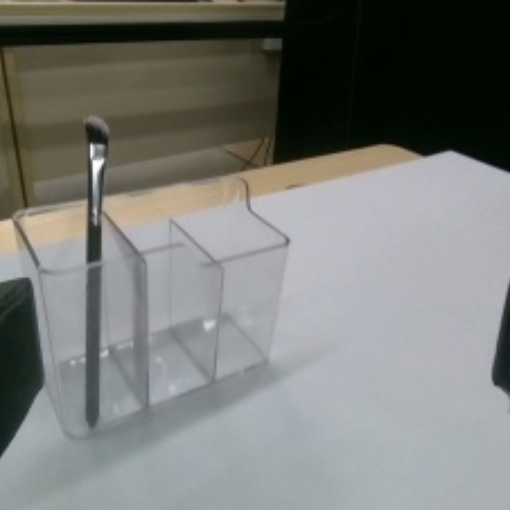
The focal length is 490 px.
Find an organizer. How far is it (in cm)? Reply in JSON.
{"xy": [190, 269], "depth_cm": 23.0}
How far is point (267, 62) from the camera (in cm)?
186.3
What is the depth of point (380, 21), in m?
1.353
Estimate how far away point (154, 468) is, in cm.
23.6
